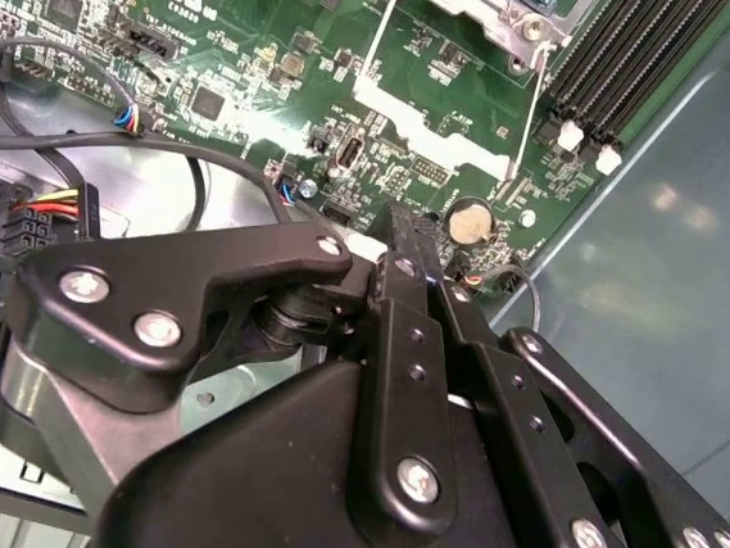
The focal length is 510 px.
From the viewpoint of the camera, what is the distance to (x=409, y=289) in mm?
119

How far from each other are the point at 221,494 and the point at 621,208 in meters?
0.203

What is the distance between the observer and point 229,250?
95mm

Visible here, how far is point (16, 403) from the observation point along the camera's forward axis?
7.1 cm

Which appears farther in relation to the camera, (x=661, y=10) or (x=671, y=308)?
(x=671, y=308)

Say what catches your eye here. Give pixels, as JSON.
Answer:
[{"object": "thin metal rod", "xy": [379, 35]}]

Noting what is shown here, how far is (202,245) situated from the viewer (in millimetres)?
92

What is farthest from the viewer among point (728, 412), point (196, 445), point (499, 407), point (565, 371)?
point (728, 412)

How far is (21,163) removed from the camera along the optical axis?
22.6cm

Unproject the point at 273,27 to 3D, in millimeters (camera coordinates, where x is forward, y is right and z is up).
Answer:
(187, -34, 92)

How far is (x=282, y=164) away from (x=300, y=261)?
0.121m

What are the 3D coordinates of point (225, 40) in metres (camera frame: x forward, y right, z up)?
(0.189, -0.053, 0.088)

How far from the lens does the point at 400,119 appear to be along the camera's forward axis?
8.11 inches

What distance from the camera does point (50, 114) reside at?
215mm

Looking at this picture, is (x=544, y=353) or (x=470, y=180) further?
(x=470, y=180)

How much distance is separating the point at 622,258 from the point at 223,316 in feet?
0.601

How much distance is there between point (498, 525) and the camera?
0.237ft

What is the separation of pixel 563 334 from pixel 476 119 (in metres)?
0.111
